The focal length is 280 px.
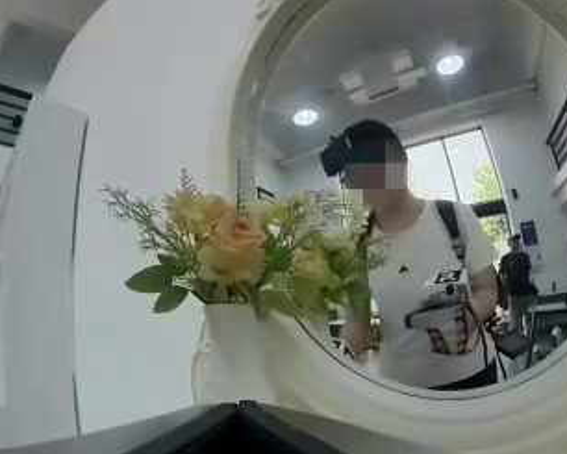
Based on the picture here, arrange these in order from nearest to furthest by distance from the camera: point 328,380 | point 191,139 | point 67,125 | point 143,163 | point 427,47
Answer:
point 328,380
point 427,47
point 191,139
point 143,163
point 67,125

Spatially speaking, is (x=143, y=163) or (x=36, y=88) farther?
(x=36, y=88)

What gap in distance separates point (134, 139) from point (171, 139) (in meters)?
0.196

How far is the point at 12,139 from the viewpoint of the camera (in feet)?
7.602

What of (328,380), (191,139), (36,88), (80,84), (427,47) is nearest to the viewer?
(328,380)

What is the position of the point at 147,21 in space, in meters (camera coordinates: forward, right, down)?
(0.856, -0.466, -0.780)

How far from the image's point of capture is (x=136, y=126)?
2.289ft

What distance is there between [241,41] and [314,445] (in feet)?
1.643

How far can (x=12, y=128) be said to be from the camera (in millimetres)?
2325

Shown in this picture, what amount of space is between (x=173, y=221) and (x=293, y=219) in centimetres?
10.2

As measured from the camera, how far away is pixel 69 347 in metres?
0.733

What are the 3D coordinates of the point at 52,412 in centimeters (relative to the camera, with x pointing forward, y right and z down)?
(61.1, -75.2, 60.7)

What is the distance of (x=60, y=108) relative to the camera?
0.899 meters

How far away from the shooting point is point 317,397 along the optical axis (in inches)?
10.19

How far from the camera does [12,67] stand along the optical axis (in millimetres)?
2641

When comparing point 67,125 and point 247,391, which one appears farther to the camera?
point 67,125

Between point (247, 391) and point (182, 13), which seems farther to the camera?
point (182, 13)

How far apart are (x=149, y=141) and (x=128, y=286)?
52.5 cm

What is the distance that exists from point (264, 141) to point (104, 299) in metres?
0.603

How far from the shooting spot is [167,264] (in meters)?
0.236

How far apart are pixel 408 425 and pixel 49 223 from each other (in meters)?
1.118

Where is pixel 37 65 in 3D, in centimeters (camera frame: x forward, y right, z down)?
(296.8, -347.4, -256.2)

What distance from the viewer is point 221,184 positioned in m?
0.384
